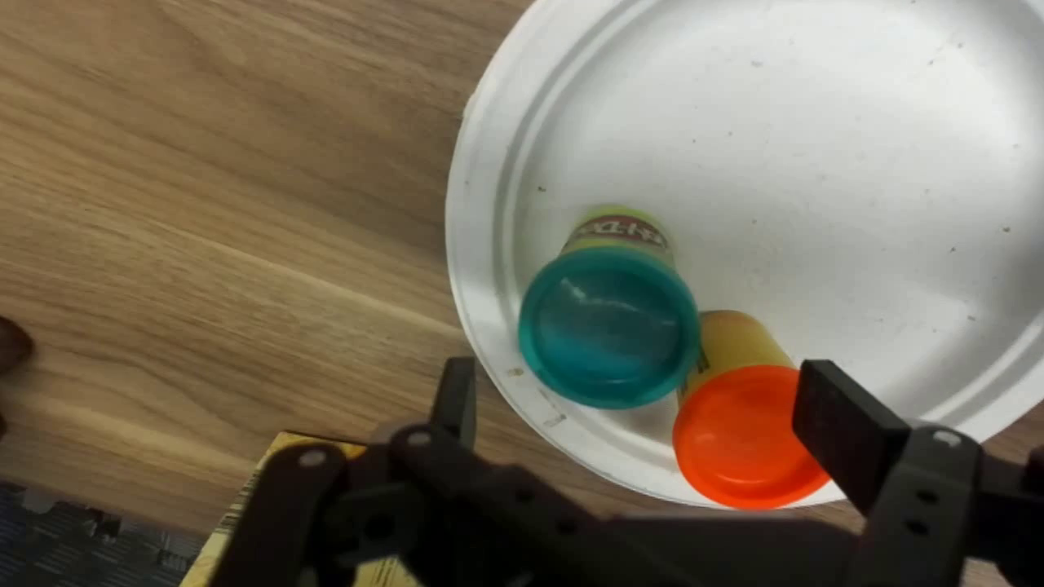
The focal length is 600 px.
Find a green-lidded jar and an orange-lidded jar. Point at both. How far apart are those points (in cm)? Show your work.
Green-lidded jar: pixel (609, 327), depth ≈ 16.5 cm
Orange-lidded jar: pixel (743, 437), depth ≈ 17.9 cm
Gap in the image plane ≈ 5.4 cm
Depth gap = 17.9 − 16.5 = 1.4 cm
Total distance = √(gap in the image plane² + depth gap²) = √(5.4² + 1.4²) = 5.6 cm
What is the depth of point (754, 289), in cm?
21.6
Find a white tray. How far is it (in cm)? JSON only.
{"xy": [825, 187], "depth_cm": 19.8}
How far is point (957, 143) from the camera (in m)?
0.187
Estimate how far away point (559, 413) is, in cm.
22.5
